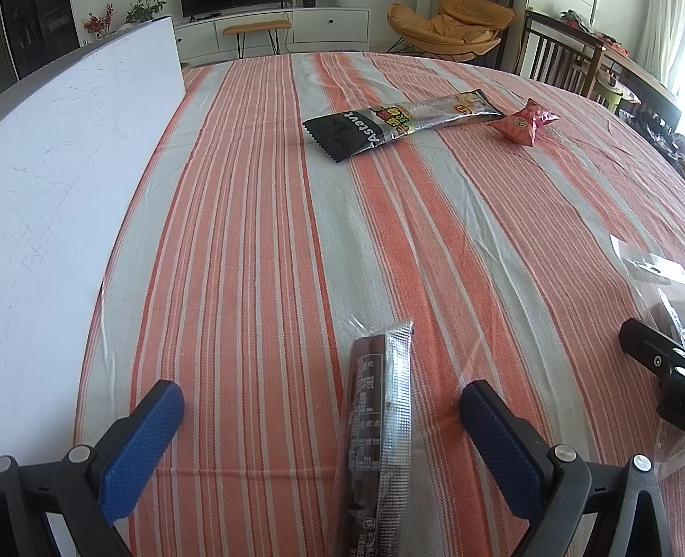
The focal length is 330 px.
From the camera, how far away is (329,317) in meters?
0.13

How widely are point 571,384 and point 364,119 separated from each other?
206 mm

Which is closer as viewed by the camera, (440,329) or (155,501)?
(155,501)

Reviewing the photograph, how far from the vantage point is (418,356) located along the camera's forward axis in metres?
0.12

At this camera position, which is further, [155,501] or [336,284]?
[336,284]

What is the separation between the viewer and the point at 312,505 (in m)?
0.09

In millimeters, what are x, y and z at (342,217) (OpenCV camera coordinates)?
(0, -32, 168)

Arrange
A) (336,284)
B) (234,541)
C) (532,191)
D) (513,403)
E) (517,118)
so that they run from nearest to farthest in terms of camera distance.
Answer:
1. (234,541)
2. (513,403)
3. (336,284)
4. (532,191)
5. (517,118)

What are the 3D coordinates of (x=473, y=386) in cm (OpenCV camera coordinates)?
(4.6, 3.7, 10.2)

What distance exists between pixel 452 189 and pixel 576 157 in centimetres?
19.4

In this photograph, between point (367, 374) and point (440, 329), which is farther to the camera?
point (440, 329)

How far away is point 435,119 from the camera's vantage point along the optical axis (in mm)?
234

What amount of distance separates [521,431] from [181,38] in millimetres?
2842

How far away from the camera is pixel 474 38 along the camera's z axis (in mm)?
1348

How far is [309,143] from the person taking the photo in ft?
0.71

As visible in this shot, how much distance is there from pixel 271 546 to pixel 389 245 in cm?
13.7

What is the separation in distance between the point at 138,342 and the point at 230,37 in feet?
8.77

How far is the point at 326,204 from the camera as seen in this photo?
0.17 m

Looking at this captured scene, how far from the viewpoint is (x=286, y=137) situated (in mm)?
221

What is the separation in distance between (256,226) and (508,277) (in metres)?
0.13

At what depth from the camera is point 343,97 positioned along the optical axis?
27.5 centimetres

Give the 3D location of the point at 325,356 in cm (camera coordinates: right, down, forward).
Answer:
(-0.6, 2.9, 12.0)

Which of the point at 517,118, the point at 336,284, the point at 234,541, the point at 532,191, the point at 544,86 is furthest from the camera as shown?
the point at 544,86
